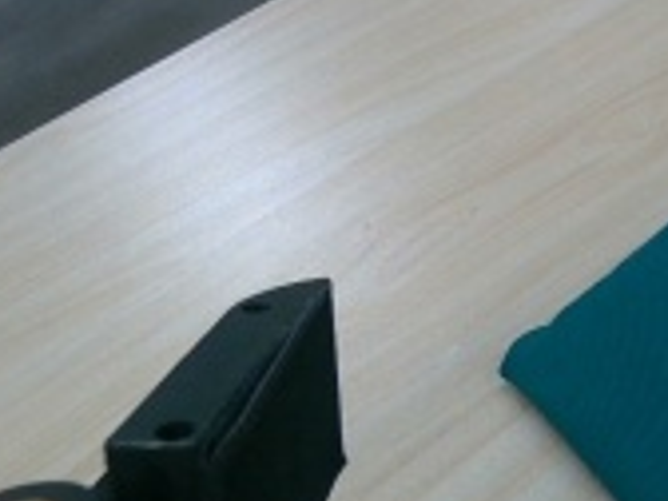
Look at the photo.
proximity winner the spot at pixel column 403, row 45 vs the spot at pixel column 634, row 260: spot at pixel column 634, row 260
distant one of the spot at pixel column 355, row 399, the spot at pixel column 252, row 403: spot at pixel column 355, row 399
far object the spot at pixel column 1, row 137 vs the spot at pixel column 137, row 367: spot at pixel column 1, row 137
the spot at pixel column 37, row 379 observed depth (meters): 0.277
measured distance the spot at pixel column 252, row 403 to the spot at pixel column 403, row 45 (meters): 0.262
